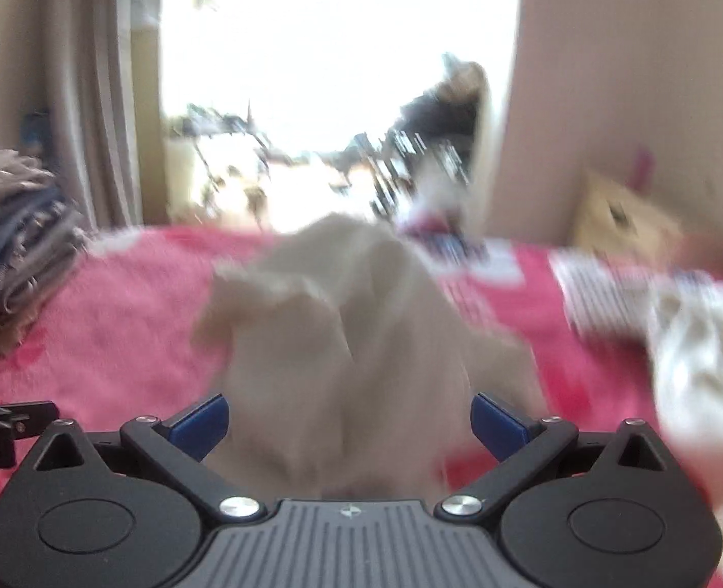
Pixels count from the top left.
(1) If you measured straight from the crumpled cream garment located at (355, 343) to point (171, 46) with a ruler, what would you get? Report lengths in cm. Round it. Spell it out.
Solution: One hundred ninety-eight centimetres.
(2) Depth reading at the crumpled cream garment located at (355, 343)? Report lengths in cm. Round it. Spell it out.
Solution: Twenty-three centimetres.
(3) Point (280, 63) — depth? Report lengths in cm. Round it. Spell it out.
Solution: Two hundred twenty-five centimetres.
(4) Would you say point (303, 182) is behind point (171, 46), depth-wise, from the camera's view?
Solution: Yes.
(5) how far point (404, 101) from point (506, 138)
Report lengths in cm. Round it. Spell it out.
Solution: Sixty-eight centimetres.
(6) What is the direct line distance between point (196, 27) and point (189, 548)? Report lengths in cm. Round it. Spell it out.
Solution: Two hundred forty-four centimetres.
